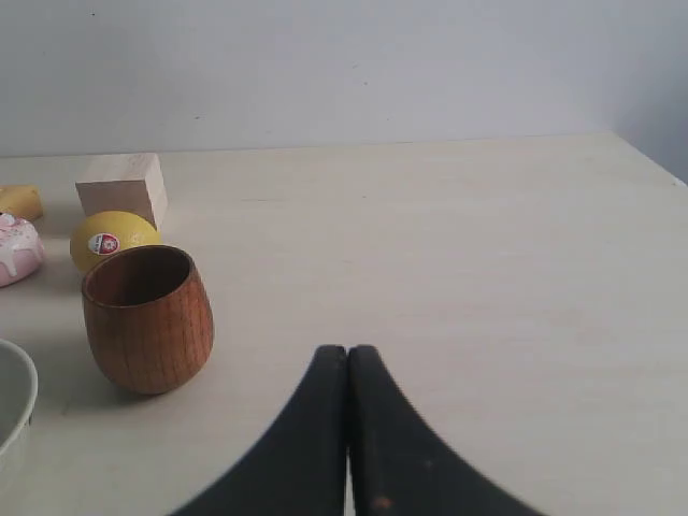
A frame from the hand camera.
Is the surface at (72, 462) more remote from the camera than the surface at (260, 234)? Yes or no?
No
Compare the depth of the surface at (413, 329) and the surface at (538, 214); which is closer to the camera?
surface at (413, 329)
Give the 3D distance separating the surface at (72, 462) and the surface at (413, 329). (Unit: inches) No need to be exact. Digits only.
9
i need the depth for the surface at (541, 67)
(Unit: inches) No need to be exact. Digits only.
26
